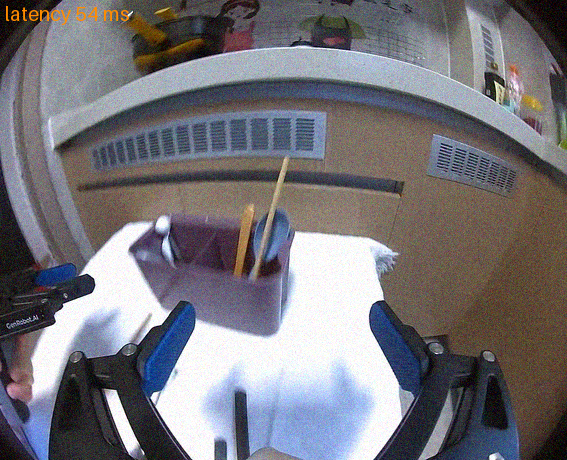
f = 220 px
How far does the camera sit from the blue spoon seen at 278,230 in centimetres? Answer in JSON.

{"estimate_cm": 23.5}

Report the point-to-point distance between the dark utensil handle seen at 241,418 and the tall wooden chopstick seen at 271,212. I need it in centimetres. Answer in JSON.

{"estimate_cm": 21.6}

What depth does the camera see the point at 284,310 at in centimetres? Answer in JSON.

{"estimate_cm": 28.0}

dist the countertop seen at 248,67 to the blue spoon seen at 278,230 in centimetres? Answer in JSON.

{"estimate_cm": 25.4}

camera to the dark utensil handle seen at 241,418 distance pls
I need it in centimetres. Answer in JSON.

{"estimate_cm": 16.1}

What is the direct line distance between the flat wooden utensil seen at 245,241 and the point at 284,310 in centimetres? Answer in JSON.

{"estimate_cm": 10.8}

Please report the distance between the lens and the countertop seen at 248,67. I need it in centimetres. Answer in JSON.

{"estimate_cm": 25.0}

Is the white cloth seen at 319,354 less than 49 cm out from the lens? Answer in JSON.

{"estimate": true}

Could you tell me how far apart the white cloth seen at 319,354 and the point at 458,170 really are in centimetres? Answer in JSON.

{"estimate_cm": 40.6}

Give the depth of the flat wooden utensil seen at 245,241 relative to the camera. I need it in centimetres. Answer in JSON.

{"estimate_cm": 24.5}

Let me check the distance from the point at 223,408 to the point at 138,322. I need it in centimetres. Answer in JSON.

{"estimate_cm": 17.2}

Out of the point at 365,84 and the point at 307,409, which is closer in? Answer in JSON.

{"estimate": "point at 307,409"}

